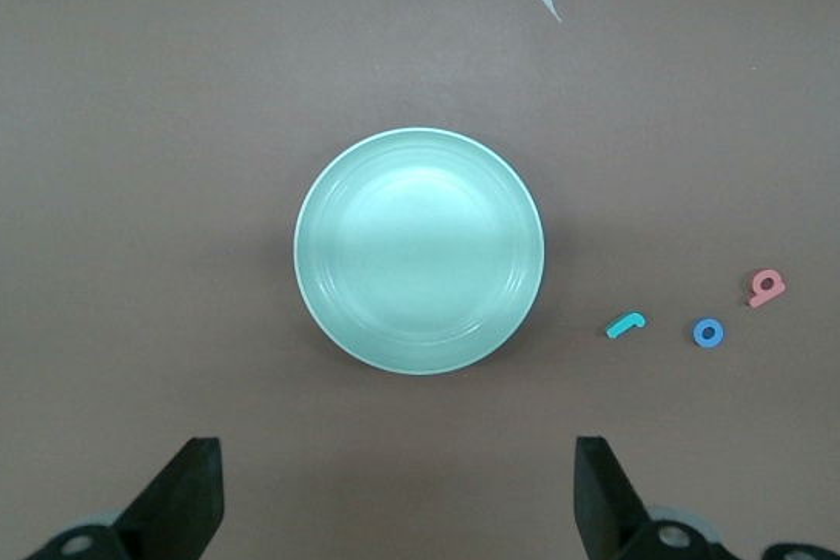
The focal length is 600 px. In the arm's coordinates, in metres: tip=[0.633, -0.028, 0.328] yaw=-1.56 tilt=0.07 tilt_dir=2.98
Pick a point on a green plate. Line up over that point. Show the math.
Green plate: pixel (418, 247)
Spot straight below the gripper: (430, 237)
Offset right in the picture ≈ -0.010 m
Offset up in the picture ≈ -0.008 m
Picture right, in the arm's axes = (cos(yaw), sin(yaw)) = (cos(-1.56), sin(-1.56)) = (0.011, -1.000)
Picture up, in the arm's axes = (-sin(yaw), cos(yaw)) = (1.000, 0.011)
Move = offset right × picture right + offset up × picture up = -0.010 × (0.011, -1.000) + (-0.008) × (1.000, 0.011) = (-0.008, 0.010) m
Goal = tip + move = (0.633, -0.028) + (-0.008, 0.010) = (0.625, -0.018) m
Length of the move = √((-0.008)² + 0.010²) = 0.013 m
Lined up already (within 0.02 m)? 0.013 < 0.02, so yes
